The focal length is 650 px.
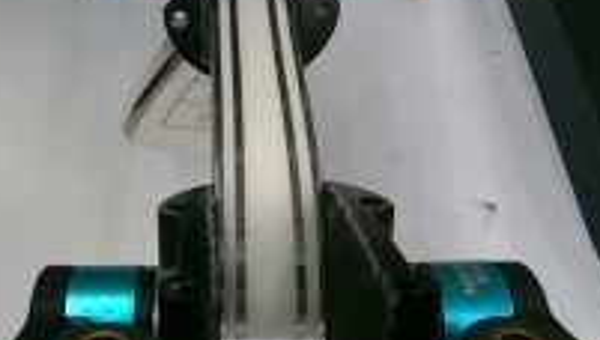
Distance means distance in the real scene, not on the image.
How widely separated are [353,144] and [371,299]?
0.217m

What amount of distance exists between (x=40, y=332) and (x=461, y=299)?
0.159 ft

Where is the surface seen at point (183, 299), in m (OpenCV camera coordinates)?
(-0.013, 0.014, 0.070)

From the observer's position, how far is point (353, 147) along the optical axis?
0.289 metres

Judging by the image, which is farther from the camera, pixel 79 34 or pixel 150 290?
pixel 79 34

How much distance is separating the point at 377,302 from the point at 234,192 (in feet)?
0.093

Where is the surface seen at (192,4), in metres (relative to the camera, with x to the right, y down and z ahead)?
(-0.021, -0.032, 0.126)

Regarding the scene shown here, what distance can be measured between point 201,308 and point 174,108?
0.125 m

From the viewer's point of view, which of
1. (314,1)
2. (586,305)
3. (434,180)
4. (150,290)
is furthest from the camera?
(434,180)

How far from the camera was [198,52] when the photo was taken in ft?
0.461

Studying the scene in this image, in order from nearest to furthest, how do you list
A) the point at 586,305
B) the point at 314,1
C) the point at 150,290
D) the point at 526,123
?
the point at 150,290, the point at 314,1, the point at 586,305, the point at 526,123

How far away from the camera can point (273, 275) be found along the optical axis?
0.087m

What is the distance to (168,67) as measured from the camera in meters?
0.178

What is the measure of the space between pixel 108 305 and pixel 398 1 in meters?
0.305

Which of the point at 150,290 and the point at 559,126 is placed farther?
the point at 559,126

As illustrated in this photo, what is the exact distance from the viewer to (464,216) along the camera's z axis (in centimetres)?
28.0

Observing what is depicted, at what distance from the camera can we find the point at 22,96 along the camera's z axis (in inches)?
10.66

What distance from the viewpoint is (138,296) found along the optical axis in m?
0.074

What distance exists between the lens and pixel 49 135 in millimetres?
262

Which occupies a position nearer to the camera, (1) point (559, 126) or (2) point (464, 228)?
(2) point (464, 228)

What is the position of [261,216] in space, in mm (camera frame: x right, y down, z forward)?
(-6, 6, 90)

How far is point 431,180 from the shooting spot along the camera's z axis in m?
0.288
